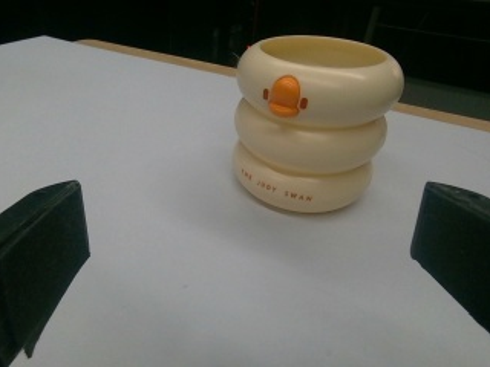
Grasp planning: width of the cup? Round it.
4 in
